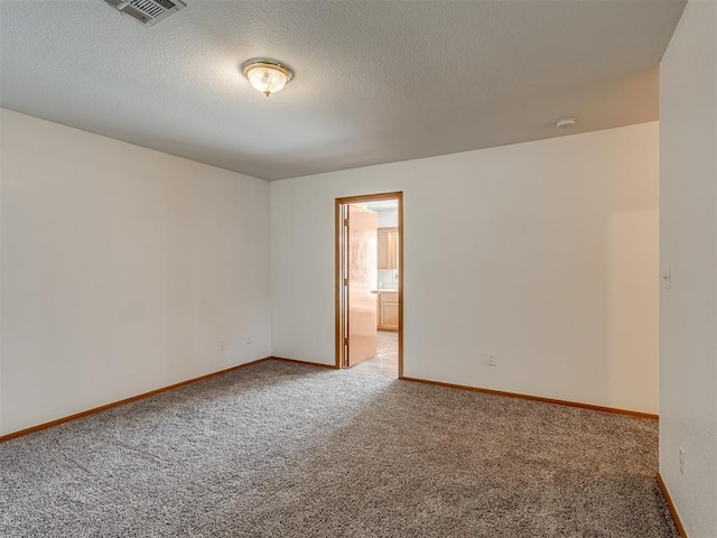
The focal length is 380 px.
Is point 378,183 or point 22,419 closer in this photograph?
point 22,419

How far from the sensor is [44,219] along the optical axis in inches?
120

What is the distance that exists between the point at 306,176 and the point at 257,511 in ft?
12.8

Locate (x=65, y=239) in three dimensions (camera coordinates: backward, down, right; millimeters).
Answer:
(-3166, -248, -2444)

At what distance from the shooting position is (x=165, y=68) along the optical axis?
2244 millimetres

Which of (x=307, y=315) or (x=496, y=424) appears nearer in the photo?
(x=496, y=424)

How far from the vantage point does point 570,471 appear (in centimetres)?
237

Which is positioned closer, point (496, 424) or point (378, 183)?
point (496, 424)

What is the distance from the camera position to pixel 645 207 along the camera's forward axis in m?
3.16

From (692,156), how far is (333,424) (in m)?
2.84

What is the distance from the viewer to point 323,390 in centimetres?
396

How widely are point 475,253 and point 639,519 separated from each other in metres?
2.44

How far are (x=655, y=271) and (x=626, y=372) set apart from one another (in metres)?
0.89

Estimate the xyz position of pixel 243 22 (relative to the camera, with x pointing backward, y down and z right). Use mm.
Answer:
(-1834, -1188, -555)

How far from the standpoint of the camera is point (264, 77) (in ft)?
7.28

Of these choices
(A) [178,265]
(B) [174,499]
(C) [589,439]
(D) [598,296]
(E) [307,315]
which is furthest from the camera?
(E) [307,315]

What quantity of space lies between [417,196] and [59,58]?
10.3 feet

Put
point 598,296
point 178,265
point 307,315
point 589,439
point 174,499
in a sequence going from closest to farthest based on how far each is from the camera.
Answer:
point 174,499
point 589,439
point 598,296
point 178,265
point 307,315

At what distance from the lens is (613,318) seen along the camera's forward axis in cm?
329

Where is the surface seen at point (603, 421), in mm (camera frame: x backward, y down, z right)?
(-3090, 1245, 1993)

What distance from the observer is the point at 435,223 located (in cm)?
410

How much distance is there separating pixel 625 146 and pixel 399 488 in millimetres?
3248

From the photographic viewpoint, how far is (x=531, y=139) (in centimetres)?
356
